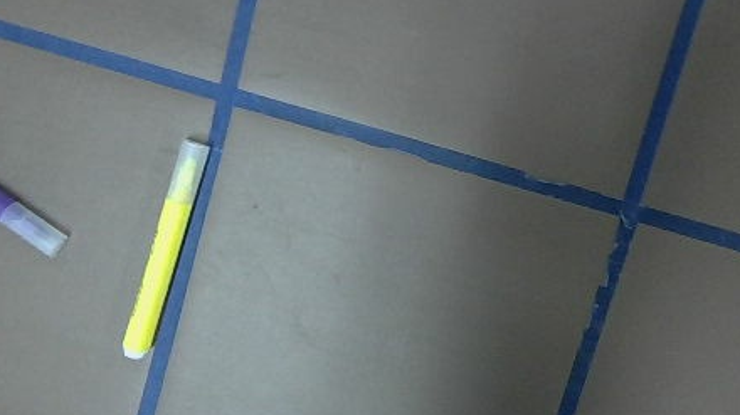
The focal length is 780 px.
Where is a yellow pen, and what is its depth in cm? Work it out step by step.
Position in the image: (190, 162)
Edges: (133, 359), (196, 141)
Span in pixels = sqrt((196 - 133)^2 + (359 - 141)^2) = 227 px
Actual span ≈ 13.4 cm
Distance = focal length * actual span / span in pixels = 780 * 13.4 / 227 = 46.0 cm
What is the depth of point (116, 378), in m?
0.472
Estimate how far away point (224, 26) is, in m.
0.443
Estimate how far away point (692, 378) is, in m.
0.461
